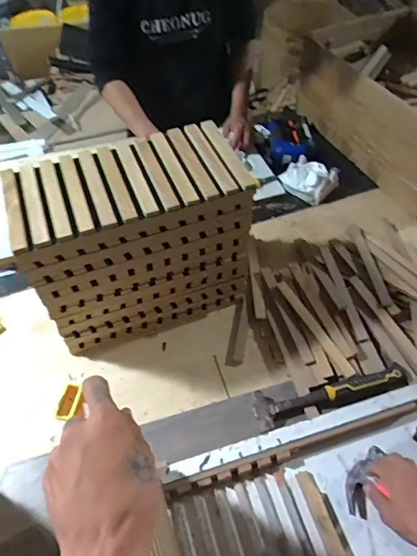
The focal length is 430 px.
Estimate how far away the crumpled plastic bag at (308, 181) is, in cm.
110.8
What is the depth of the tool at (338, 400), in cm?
74.7
